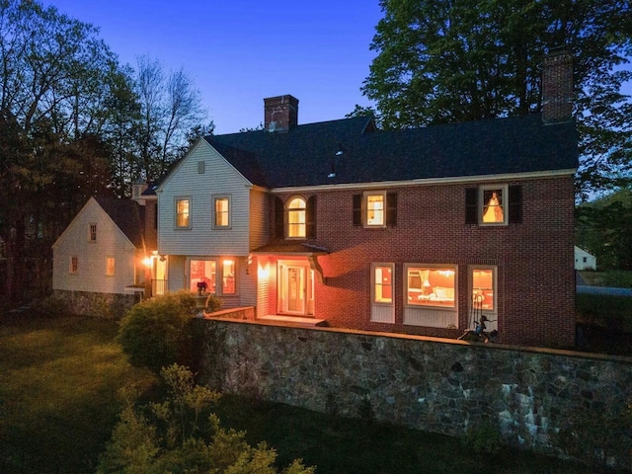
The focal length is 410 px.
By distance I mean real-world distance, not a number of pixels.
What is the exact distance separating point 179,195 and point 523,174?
42.9 ft

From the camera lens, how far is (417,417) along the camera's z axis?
941cm

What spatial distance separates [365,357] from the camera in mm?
10016

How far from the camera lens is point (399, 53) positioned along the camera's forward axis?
72.7 ft

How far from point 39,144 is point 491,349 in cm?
2521

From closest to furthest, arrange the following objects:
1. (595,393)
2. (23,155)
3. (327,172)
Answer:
(595,393) < (327,172) < (23,155)

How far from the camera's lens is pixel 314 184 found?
52.6 ft

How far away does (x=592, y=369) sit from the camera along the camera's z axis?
7926 millimetres

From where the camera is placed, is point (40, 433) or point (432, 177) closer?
point (40, 433)

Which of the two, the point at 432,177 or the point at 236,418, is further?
the point at 432,177

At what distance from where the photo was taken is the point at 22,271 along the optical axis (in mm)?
26109

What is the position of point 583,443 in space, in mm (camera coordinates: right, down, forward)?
(5227, 4048, 7949)

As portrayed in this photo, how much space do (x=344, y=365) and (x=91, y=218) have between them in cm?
1831

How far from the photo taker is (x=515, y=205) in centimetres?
1298

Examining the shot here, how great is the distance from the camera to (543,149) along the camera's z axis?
13234 mm

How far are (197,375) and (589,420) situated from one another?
9881mm

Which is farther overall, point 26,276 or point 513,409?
point 26,276

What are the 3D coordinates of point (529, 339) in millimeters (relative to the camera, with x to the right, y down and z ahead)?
(6644, 3176, 12625)

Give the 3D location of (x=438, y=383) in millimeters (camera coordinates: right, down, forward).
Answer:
(2795, 3333, 9234)

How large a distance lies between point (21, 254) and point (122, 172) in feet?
34.3

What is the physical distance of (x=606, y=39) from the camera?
17.2 m

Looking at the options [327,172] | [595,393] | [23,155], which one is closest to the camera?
[595,393]

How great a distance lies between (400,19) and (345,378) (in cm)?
1925
